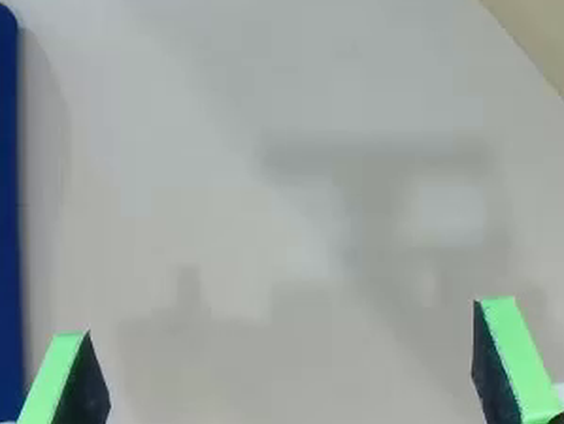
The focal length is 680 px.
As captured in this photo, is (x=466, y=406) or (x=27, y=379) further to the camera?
(x=27, y=379)

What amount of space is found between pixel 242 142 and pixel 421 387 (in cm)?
11.3

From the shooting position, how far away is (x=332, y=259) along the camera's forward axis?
25.0 centimetres

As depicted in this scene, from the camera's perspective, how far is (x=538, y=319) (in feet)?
0.784

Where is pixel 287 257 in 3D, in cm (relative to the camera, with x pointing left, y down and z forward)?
(-0.2, 1.7, 25.2)

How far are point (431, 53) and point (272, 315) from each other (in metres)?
0.113

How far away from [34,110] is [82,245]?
59 millimetres

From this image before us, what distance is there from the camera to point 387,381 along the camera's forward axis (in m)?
0.247

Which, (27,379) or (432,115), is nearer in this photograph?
(432,115)

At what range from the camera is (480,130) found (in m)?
0.242

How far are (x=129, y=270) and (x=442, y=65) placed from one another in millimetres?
142

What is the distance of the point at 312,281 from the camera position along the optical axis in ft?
0.823

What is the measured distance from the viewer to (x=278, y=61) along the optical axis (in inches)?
9.93

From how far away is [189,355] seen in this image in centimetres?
25.8

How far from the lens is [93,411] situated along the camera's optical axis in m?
0.140

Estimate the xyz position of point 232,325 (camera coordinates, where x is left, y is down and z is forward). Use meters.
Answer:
(0.018, 0.043, 0.255)

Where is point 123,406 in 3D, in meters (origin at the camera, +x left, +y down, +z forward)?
(0.062, 0.078, 0.262)

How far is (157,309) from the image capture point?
0.259 m

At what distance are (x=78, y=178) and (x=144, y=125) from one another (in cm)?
3.4

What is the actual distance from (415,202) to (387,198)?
1.0cm

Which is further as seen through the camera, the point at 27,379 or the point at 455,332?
the point at 27,379
